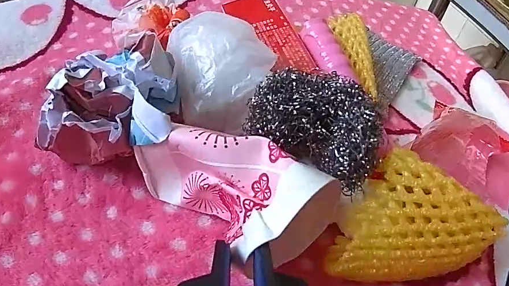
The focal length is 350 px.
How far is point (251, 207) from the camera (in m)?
0.128
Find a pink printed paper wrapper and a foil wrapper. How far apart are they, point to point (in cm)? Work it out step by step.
Pink printed paper wrapper: pixel (240, 180), depth ≈ 13.4 cm
Foil wrapper: pixel (103, 107), depth ≈ 14.3 cm
Difference across the image ≈ 6.6 cm
Depth difference = 14.3 − 13.4 = 0.9 cm
Straight-line distance = √(difference across the image² + depth difference²) = √(6.6² + 0.9²) = 6.7 cm
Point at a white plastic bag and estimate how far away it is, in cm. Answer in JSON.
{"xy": [221, 61], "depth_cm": 16.1}
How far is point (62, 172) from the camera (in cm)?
16.9
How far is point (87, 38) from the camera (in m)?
0.245
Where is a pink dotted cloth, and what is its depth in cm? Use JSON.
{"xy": [14, 250], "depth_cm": 13.6}
